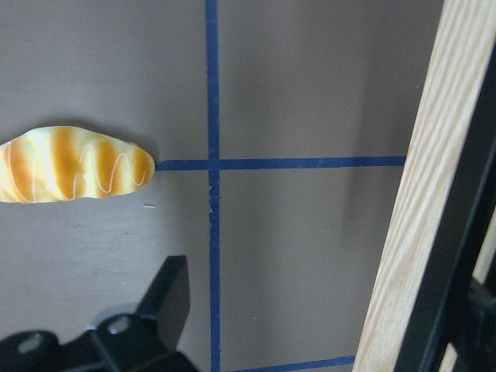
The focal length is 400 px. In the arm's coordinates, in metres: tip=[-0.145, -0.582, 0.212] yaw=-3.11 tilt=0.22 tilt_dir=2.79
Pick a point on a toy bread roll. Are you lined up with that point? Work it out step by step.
Toy bread roll: pixel (54, 163)
Going straight down, the gripper lands at: (252, 149)
Gap right in the image: about -0.147 m
Gap up in the image: about 0.008 m, after correcting for the viewing angle (in raw pixels, the point is below the landing spot)
Image right, in the arm's axes = (cos(yaw), sin(yaw)) = (cos(-3.11), sin(-3.11)) = (-1.000, -0.032)
Image up, in the arm's axes = (-sin(yaw), cos(yaw)) = (0.032, -1.000)
Move = gap right * image right + gap up * image up = -0.147 * (-1.000, -0.032) + 0.008 * (0.032, -1.000) = (0.147, -0.003) m
Target = tip + move = (-0.145, -0.582) + (0.147, -0.003) = (0.002, -0.585) m
Distance to move = sqrt(0.147^2 + (-0.003)^2) = 0.147 m
Lined up (within 0.02 m)? 0.147 >= 0.02, so no
